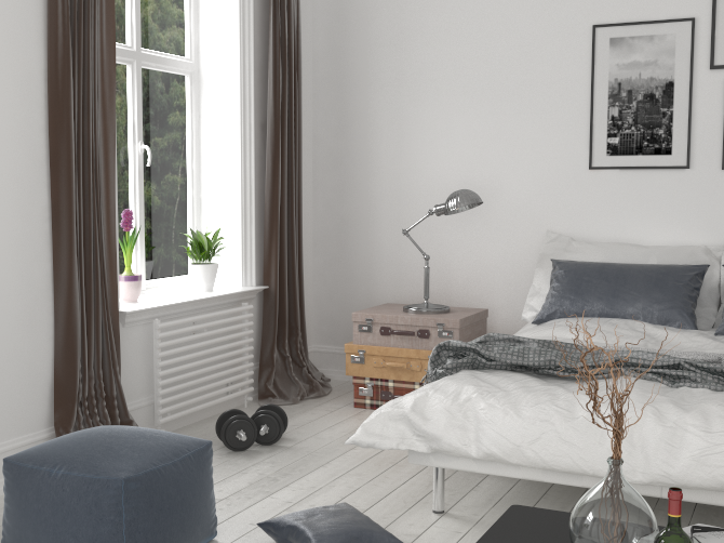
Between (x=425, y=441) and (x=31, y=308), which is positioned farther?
(x=31, y=308)

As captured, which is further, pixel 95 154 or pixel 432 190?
pixel 432 190

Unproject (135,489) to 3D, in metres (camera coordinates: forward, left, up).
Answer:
(2.97, 0.71, -0.68)

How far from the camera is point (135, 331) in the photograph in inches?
184

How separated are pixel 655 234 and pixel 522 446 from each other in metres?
2.46

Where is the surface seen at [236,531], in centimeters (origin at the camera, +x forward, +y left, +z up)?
(350, 46, -95)

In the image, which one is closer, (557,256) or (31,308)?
(31,308)

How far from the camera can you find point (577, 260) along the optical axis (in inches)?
209

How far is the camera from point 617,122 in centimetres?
545

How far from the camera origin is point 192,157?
5.64 meters

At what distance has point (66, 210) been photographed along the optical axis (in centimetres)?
410

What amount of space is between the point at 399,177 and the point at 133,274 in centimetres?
193

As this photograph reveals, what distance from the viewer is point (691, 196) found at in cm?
533

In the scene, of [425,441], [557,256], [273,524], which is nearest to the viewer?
[273,524]

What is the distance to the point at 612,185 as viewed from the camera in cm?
550

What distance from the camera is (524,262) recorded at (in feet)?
18.9

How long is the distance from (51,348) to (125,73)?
5.52 feet

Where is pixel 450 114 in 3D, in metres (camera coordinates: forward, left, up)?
(5.88, -0.54, 0.96)

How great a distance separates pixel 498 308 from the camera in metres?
5.84

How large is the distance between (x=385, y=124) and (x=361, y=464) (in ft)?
8.12

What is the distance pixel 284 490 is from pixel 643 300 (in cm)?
207

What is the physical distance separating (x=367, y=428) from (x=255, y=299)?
2252 mm

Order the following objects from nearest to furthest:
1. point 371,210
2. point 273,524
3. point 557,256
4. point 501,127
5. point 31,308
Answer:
point 273,524, point 31,308, point 557,256, point 501,127, point 371,210
